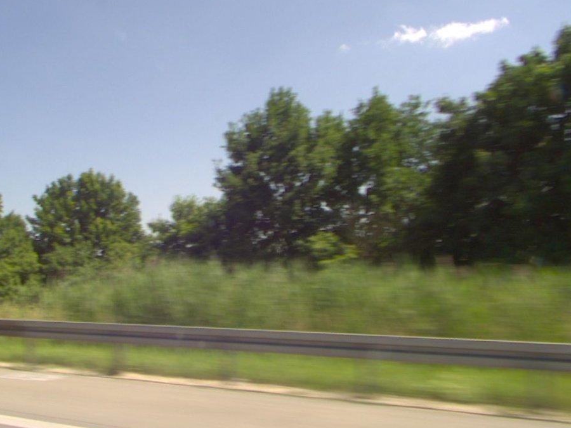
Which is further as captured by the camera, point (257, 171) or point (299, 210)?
point (257, 171)

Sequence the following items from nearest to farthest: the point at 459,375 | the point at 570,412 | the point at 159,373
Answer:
the point at 570,412, the point at 459,375, the point at 159,373

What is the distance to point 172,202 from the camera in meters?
39.3

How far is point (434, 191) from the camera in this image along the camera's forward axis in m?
32.2

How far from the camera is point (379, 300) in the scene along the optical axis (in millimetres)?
12312

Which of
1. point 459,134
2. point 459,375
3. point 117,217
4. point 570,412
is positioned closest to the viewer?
point 570,412

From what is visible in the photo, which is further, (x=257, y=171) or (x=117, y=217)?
(x=117, y=217)

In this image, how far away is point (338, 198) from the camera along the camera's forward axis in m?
37.6

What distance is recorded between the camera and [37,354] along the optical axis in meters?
11.3

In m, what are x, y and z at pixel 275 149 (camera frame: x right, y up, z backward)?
(-0.66, 3.25, -34.12)

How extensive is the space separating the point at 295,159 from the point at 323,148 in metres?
1.74

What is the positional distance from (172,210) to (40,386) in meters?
31.6

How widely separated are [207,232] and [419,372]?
30.2 meters

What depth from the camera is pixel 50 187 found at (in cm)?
4257

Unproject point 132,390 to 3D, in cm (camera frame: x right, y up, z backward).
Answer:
(-205, -230, -809)

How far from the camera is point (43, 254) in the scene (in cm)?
3802

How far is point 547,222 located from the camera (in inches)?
1169

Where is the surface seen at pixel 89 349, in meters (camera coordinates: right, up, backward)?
(-3.90, -2.58, -11.89)

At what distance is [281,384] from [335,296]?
425 cm

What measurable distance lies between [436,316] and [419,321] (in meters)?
0.41

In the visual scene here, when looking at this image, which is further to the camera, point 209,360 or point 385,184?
point 385,184

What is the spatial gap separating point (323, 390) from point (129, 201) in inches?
1463

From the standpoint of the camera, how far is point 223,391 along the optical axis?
8.26m
